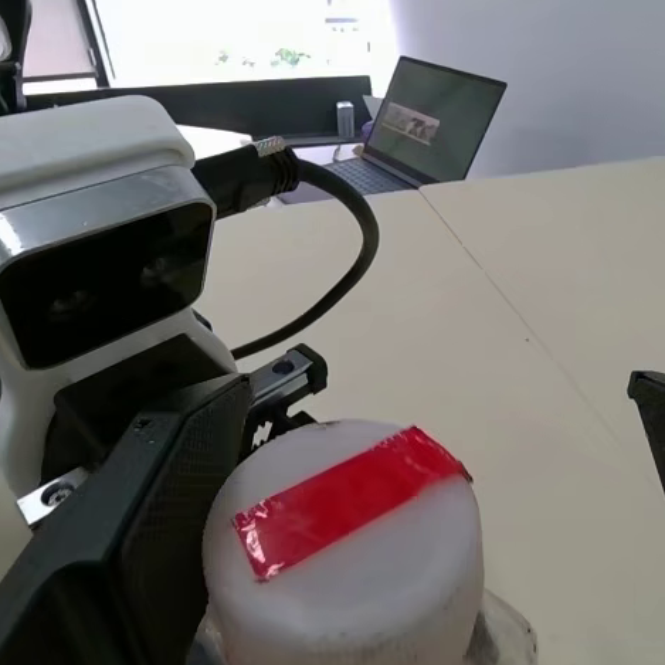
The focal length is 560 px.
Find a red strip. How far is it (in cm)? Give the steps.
Pixel: (311, 515)
Edge pixels: (245, 549), (446, 450)
Apparent size = √((446 − 245)² + (549 − 450)²) = 224 px
Physical size ≈ 3.5 cm
Depth = focal length × physical size ÷ apparent size = 560 × 3.5 ÷ 224 = 8.8 cm
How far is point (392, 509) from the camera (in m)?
0.082
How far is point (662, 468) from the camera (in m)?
0.092
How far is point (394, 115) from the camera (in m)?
1.065
